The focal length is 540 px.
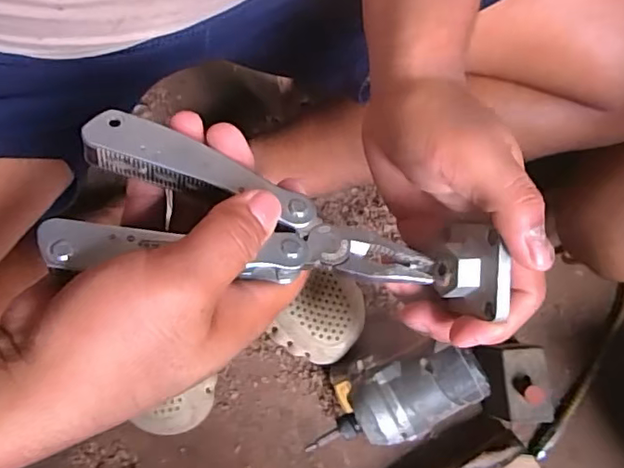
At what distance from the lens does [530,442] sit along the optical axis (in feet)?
2.02

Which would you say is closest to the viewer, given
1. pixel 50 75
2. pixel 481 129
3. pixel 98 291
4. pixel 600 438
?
pixel 98 291

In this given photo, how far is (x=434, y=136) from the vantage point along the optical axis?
0.765ft

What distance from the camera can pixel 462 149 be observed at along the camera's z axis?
0.743 feet

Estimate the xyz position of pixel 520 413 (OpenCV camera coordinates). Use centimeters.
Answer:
(21.4, 18.4, 55.5)

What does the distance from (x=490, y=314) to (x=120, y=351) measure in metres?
0.15

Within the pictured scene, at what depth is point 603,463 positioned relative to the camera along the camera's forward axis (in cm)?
61.2

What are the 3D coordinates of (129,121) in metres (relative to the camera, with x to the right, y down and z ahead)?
(-0.079, -0.049, 0.235)

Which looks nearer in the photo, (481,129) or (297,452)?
(481,129)

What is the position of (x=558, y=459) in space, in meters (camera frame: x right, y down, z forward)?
(0.282, 0.257, 0.619)

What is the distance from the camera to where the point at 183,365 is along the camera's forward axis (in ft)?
0.62

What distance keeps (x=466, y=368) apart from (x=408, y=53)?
24.5 cm

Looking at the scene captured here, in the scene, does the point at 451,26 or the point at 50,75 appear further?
the point at 50,75

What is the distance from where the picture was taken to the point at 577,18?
1.166 feet

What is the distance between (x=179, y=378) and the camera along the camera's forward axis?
191mm

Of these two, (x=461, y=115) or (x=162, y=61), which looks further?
(x=162, y=61)

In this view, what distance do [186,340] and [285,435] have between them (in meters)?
0.48

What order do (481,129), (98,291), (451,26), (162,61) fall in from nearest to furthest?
(98,291), (481,129), (451,26), (162,61)

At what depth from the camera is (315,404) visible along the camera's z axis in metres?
0.63

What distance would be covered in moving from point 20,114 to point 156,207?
0.14 m

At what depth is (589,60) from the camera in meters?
0.37

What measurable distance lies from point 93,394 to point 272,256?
0.273 ft
